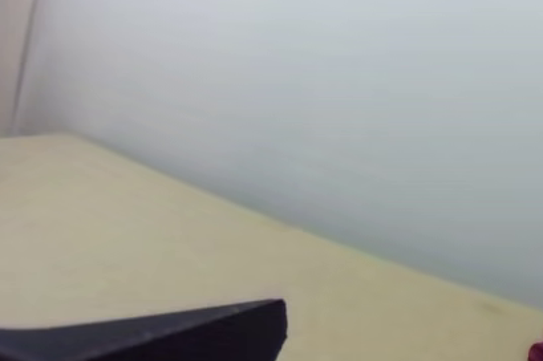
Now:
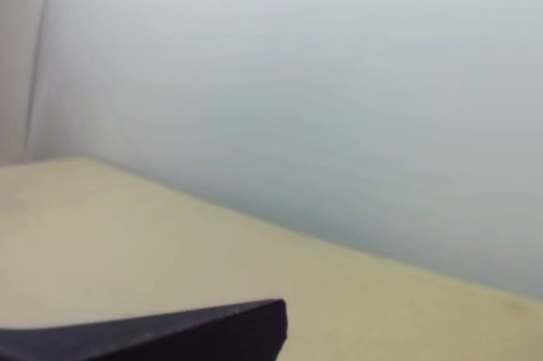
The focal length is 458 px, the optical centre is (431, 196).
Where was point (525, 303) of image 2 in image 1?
[500, 305]
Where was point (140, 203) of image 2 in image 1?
[123, 186]
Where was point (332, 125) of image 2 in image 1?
[318, 116]
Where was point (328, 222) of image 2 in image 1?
[310, 213]
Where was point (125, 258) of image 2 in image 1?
[106, 241]
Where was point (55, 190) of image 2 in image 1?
[39, 168]
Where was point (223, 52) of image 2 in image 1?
[214, 37]
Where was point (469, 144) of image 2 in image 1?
[454, 142]
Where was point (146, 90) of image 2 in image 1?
[135, 72]
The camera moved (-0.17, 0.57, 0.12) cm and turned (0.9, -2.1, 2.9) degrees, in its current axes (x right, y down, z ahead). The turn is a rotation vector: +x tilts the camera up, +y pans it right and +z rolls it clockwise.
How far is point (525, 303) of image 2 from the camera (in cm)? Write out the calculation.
Match in image 1: (500, 305)
Lens distortion: small
Corrected for the turn = (500, 305) rotated by (-0.9, 2.1, -2.9) degrees = (523, 309)
Shift in y = 309 - 303 = 6 px, too small to triangulate
Depth by eye ≈ 54.2 cm
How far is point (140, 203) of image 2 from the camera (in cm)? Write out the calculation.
Match in image 1: (123, 186)
Lens distortion: too large to triangulate
Depth by eye ≈ 59.4 cm
